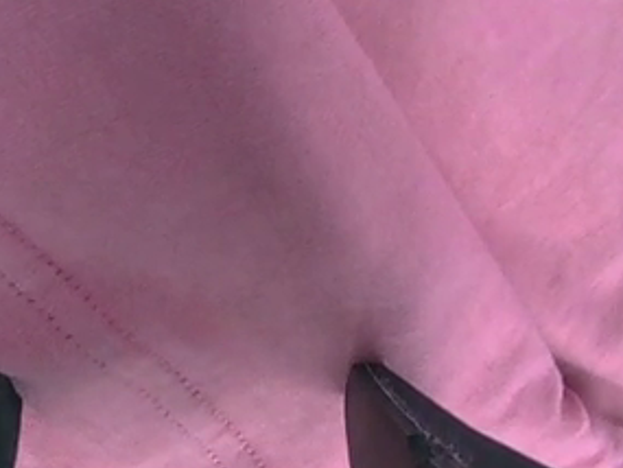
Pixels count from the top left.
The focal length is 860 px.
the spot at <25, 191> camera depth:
0.124 m
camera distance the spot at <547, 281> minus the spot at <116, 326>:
0.034 m
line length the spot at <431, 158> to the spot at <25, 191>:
0.068 m
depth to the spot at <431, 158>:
0.151 m
